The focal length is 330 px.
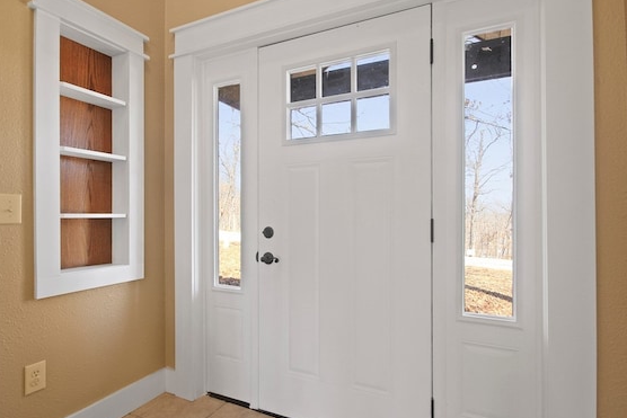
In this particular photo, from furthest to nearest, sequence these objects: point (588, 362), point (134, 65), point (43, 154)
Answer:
point (134, 65) → point (43, 154) → point (588, 362)

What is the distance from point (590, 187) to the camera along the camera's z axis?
1.21 metres

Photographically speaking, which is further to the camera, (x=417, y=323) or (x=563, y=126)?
(x=417, y=323)

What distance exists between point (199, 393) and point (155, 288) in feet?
2.25

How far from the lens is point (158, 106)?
6.63 ft

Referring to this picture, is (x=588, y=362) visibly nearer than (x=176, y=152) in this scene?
Yes

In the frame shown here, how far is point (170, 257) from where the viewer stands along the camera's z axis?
204cm

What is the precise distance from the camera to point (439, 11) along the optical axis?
1.50 m

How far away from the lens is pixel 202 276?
6.53ft

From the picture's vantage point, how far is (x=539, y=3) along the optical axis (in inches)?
52.7

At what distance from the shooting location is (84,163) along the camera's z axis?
67.2 inches

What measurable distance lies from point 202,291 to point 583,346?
1.81 meters

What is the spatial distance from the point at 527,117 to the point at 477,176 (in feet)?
0.93

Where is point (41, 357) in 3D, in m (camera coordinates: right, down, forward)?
(-1.22, 0.67, 1.43)

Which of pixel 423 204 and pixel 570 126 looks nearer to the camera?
pixel 570 126

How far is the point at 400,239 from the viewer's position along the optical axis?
154cm

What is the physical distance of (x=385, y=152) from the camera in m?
1.57

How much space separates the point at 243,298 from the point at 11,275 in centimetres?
105

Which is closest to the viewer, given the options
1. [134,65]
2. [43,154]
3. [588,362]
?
[588,362]

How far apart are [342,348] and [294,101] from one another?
4.27ft

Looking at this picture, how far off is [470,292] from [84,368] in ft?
6.19

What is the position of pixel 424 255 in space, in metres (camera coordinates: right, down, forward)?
(0.49, 0.21, 1.50)

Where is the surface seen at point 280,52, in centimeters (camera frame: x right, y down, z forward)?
(-18, -85, 181)
